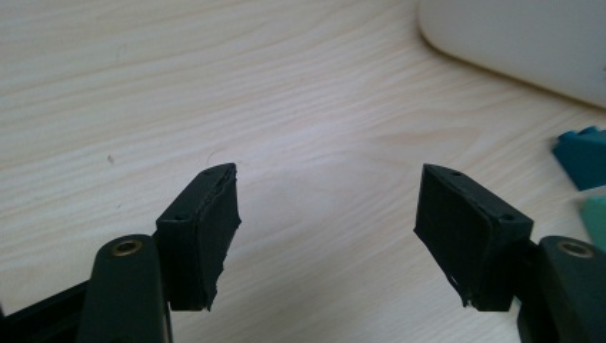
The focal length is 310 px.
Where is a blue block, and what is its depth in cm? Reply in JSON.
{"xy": [579, 149], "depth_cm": 17.6}
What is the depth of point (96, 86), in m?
0.19
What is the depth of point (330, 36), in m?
0.22
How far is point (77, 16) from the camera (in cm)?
21.4
